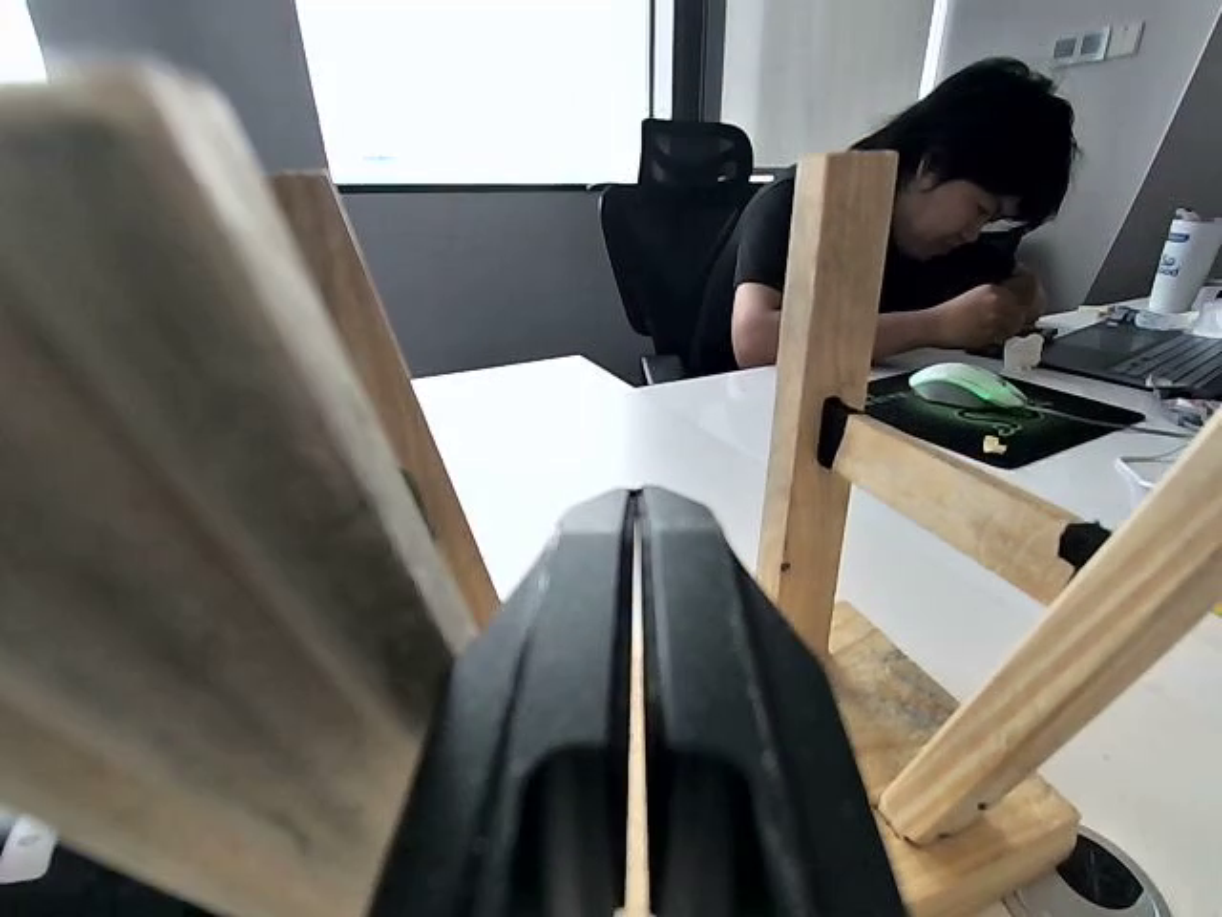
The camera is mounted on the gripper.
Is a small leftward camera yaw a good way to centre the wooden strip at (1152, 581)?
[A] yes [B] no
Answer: B
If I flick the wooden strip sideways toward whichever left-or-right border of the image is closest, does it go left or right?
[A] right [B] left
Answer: A
